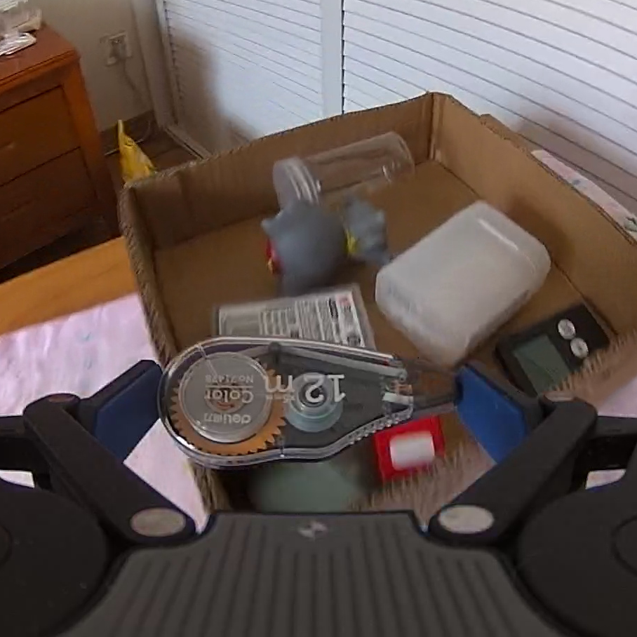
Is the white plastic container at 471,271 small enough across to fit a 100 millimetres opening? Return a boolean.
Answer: True
